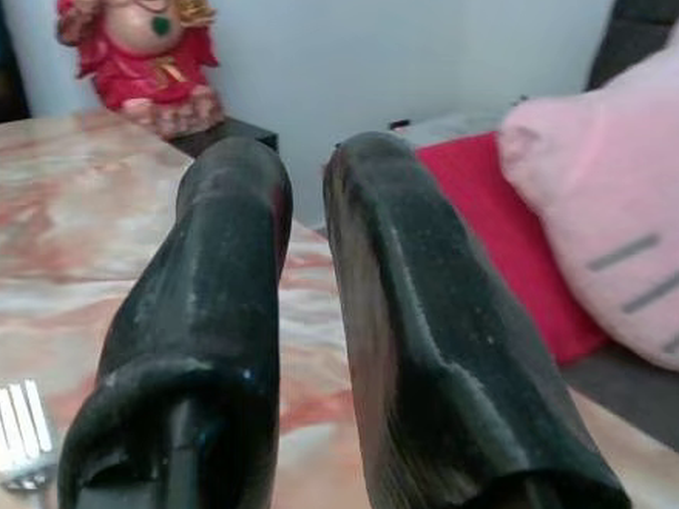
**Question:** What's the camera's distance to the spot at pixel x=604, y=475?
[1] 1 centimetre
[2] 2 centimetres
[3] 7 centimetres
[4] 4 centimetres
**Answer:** [3]

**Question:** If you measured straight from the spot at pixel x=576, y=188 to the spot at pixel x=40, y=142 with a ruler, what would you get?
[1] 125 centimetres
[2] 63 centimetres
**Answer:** [2]

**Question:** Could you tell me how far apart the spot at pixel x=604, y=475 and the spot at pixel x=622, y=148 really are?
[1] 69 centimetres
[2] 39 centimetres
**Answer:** [1]

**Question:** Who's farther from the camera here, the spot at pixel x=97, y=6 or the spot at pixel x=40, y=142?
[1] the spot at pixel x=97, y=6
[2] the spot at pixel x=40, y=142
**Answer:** [1]

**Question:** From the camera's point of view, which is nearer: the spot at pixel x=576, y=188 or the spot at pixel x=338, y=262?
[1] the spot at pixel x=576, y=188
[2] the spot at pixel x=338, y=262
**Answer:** [2]

